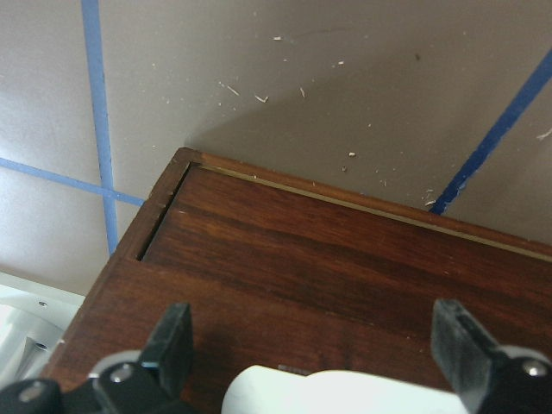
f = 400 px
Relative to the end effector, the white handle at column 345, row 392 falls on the right.
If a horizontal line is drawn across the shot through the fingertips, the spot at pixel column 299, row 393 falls below it.
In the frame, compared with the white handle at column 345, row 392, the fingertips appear higher.
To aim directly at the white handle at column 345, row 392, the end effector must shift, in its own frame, down.
